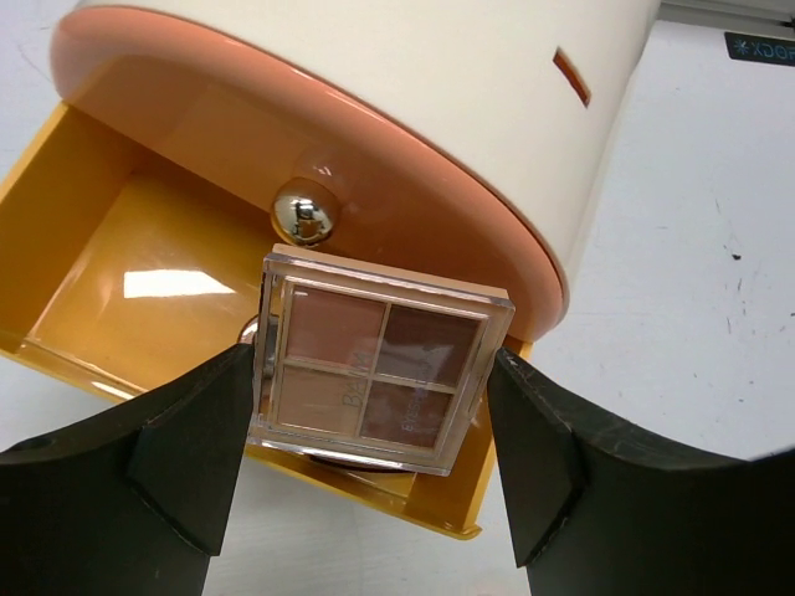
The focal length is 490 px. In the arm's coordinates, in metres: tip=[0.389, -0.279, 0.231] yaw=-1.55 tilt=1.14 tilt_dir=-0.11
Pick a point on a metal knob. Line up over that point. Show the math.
Metal knob: pixel (304, 211)
Spot straight below the gripper: (370, 357)
Offset right in the picture ~ -0.022 m
Offset up in the picture ~ 0.046 m
Picture right, in the arm's axes = (cos(yaw), sin(yaw)) = (cos(-1.55), sin(-1.55)) = (0.021, -1.000)
Picture up, in the arm's axes = (-sin(yaw), cos(yaw)) = (1.000, 0.021)
Move = offset right * picture right + offset up * picture up = -0.022 * (0.021, -1.000) + 0.046 * (1.000, 0.021) = (0.046, 0.023) m
Target = tip + move = (0.389, -0.279) + (0.046, 0.023) = (0.435, -0.256) m
Length of the move = sqrt(0.046**2 + 0.023**2) = 0.051 m
Lined up to begin with (within 0.02 m)? 0.051 >= 0.02, so no
